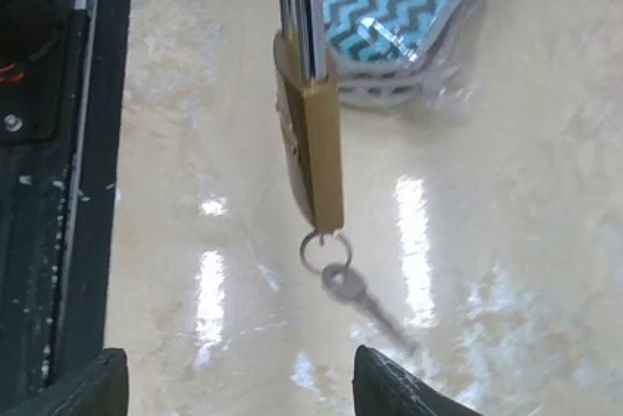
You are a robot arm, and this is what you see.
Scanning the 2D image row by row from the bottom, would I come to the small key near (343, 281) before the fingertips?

No

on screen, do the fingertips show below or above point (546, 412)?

Above

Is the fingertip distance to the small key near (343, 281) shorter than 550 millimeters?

Yes

